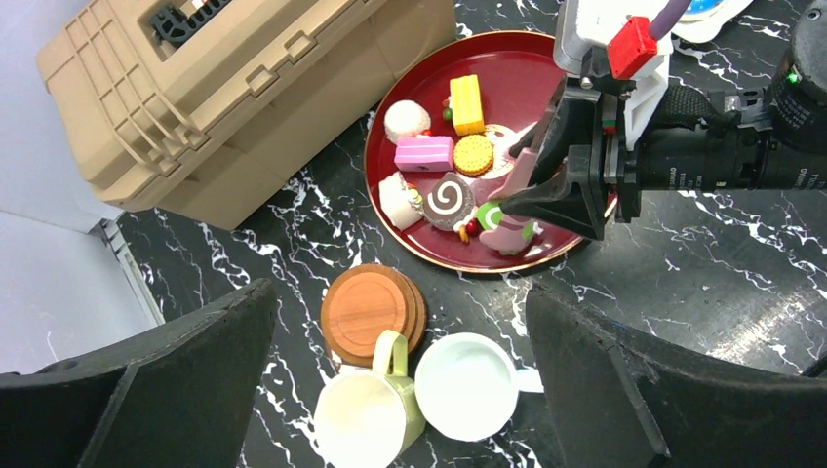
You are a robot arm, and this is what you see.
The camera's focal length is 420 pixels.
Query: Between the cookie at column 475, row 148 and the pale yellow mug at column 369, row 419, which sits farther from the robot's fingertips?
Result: cookie
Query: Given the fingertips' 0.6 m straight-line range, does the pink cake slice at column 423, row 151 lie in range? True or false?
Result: true
